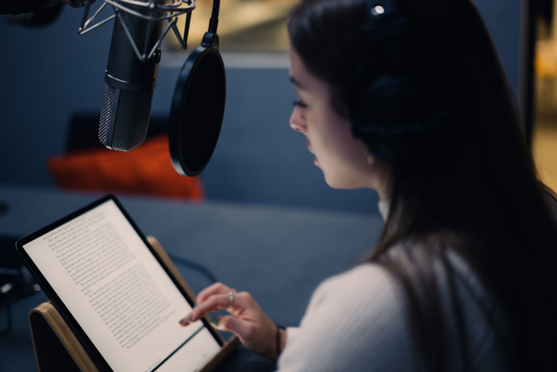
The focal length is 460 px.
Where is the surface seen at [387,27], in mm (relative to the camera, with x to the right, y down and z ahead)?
(101, -147, 431)

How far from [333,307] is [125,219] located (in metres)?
0.44

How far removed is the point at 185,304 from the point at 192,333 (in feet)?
0.16

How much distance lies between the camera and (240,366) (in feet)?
2.40

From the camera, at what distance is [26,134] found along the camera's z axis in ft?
9.81

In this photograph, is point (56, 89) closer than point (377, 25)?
No

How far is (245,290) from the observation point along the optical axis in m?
0.97

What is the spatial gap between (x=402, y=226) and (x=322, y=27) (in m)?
0.23

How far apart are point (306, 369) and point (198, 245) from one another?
0.77 meters

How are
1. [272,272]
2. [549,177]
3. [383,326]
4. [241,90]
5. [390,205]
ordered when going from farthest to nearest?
1. [549,177]
2. [241,90]
3. [272,272]
4. [390,205]
5. [383,326]

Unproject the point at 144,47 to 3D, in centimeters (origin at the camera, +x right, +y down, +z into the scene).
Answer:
(-14, -15, 49)

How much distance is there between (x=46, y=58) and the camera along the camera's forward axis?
2.84 m

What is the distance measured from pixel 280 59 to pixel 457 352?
2232mm

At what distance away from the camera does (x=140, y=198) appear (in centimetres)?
153

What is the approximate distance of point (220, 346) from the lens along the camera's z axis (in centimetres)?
74

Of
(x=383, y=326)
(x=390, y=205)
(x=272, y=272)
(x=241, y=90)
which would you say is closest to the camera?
(x=383, y=326)

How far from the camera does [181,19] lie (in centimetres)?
217

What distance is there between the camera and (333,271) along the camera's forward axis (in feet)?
3.43

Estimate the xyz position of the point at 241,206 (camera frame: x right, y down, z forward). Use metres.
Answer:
(-0.12, 0.06, 1.47)

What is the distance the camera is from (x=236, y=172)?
8.77 ft

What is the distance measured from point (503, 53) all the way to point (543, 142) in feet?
8.15

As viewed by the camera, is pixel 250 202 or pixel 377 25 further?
pixel 250 202
